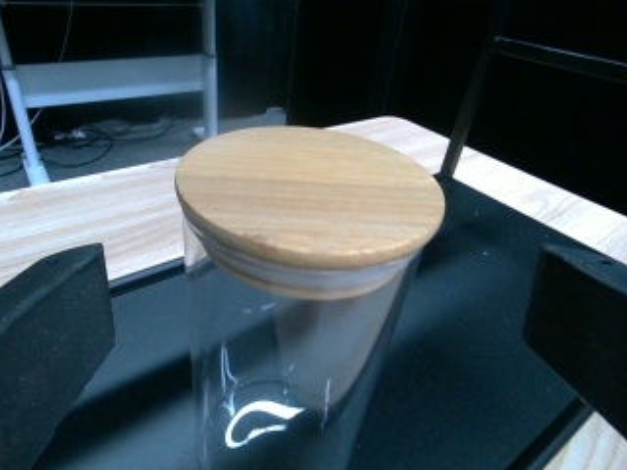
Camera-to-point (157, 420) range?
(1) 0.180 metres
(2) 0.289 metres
(1)
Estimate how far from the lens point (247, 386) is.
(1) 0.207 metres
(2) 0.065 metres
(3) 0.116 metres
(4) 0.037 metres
(3)
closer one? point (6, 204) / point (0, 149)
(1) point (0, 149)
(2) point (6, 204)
(2)
